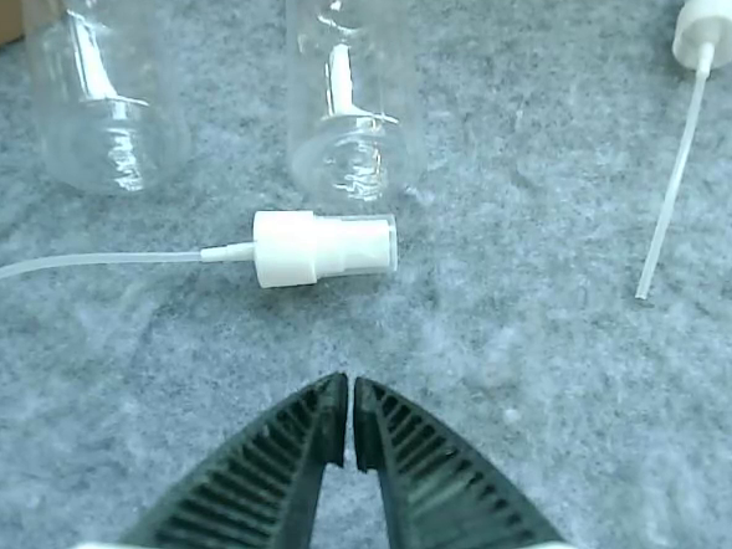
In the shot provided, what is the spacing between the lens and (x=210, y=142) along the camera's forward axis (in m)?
0.199

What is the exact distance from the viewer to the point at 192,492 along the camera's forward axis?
0.290 ft

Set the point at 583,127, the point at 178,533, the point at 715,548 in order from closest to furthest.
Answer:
the point at 178,533 → the point at 715,548 → the point at 583,127

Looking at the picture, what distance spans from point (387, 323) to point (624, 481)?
0.252 ft

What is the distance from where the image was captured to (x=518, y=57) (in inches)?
8.33

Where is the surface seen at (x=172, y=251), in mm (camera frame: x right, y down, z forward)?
(-61, -7, 181)

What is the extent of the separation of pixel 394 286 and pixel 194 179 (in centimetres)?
7.8

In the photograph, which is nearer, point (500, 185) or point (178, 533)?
point (178, 533)

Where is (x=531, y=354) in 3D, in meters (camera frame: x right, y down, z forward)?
(0.048, 0.023, 0.161)

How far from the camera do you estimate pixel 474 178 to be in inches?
7.41

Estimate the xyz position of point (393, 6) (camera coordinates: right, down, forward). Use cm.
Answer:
(1.1, -10.7, 22.5)

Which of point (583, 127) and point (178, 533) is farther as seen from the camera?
point (583, 127)

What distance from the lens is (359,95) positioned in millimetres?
164

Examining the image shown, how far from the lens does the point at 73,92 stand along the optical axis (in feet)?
0.568

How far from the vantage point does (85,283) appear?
17.6cm

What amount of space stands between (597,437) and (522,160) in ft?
0.306

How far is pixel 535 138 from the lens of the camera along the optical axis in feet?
0.638

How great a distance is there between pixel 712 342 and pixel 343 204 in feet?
0.387

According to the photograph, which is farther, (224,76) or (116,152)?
(224,76)

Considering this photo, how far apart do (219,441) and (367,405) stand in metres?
0.057

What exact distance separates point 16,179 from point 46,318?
0.055 m

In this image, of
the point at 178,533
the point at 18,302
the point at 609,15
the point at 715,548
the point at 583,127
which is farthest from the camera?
the point at 609,15

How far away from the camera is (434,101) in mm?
203
